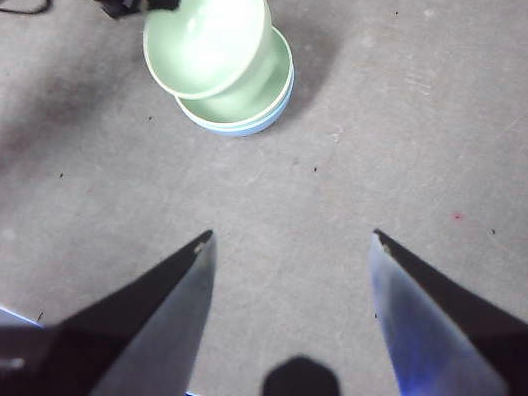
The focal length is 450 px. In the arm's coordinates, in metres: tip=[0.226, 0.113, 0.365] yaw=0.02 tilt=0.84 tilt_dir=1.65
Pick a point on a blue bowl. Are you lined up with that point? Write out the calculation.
Blue bowl: pixel (255, 126)
Where the gripper would land if lowered straight down: (314, 349)
Error right in the picture ≈ -0.061 m
Error up in the picture ≈ 0.215 m
Picture right, in the arm's axes = (cos(yaw), sin(yaw)) = (cos(0.02), sin(0.02)) = (1.000, 0.020)
Picture up, in the arm's axes = (-sin(yaw), cos(yaw)) = (-0.020, 1.000)
Move = error right × picture right + error up × picture up = -0.061 × (1.000, 0.020) + 0.215 × (-0.020, 1.000) = (-0.065, 0.214) m
New position = tip + move = (0.226, 0.113) + (-0.065, 0.214) = (0.161, 0.327) m
Distance to move = √((-0.065)² + 0.214²) = 0.224 m
Lined up (within 0.02 m)? 0.224 ≥ 0.02, so no
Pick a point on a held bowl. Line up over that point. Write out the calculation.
Held bowl: pixel (207, 21)
Where the gripper would land if lowered straight down: (314, 349)
Error right in the picture ≈ -0.099 m
Error up in the picture ≈ 0.284 m
Picture right, in the arm's axes = (cos(yaw), sin(yaw)) = (cos(0.02), sin(0.02)) = (1.000, 0.020)
Picture up, in the arm's axes = (-sin(yaw), cos(yaw)) = (-0.020, 1.000)
Move = error right × picture right + error up × picture up = -0.099 × (1.000, 0.020) + 0.284 × (-0.020, 1.000) = (-0.105, 0.282) m
New position = tip + move = (0.226, 0.113) + (-0.105, 0.282) = (0.121, 0.395) m
Distance to move = √((-0.105)² + 0.282²) = 0.301 m
Already lined up (within 0.02 m)? 0.301 ≥ 0.02, so no
